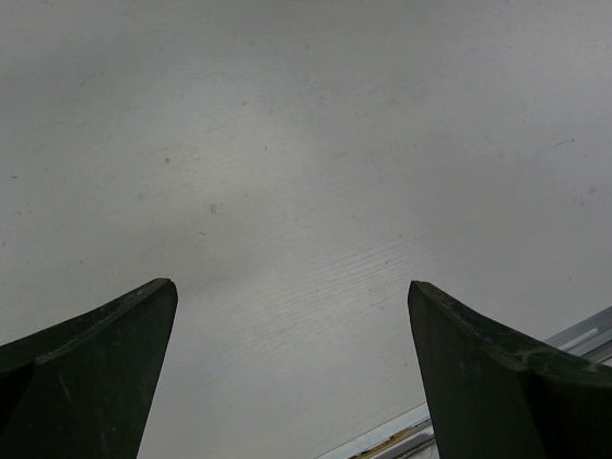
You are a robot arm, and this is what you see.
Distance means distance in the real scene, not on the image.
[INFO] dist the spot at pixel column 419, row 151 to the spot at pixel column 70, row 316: 11 in
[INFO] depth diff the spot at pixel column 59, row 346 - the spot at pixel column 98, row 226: -8 in
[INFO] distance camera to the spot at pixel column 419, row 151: 13 in
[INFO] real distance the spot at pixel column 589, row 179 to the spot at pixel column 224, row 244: 13 in
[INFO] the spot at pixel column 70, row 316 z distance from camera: 11 in
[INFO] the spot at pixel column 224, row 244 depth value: 12 in
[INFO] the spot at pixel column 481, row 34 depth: 14 in
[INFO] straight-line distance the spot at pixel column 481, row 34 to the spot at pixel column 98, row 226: 13 in
